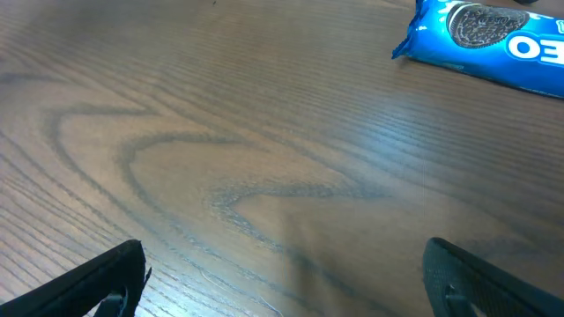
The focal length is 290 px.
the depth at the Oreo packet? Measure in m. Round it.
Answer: 0.18 m
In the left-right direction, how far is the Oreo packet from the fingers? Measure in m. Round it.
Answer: right: 0.14 m
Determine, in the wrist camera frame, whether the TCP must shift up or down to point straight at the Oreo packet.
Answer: up
